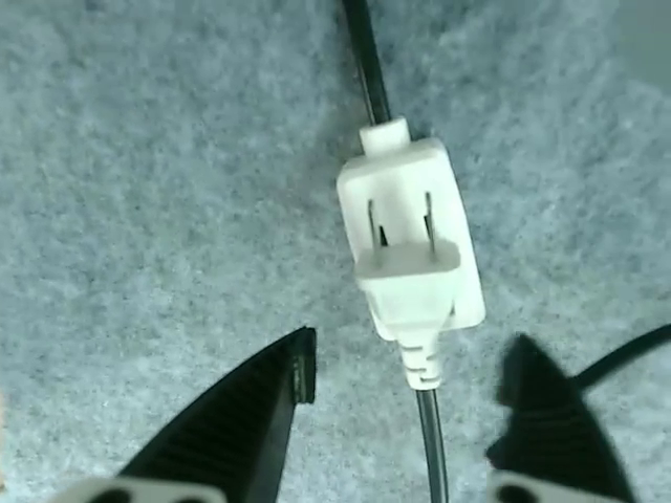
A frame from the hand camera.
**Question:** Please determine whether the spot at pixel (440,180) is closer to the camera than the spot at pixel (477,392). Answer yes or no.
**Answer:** yes

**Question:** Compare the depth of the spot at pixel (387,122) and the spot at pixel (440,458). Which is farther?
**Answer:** the spot at pixel (440,458)

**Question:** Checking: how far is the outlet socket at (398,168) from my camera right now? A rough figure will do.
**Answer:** ~12 centimeters

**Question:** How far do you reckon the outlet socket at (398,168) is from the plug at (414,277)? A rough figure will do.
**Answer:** ~3 centimeters

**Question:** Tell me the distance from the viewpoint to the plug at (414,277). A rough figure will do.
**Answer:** ~11 centimeters

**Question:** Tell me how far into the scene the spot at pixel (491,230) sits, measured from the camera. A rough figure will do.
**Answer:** ~13 centimeters

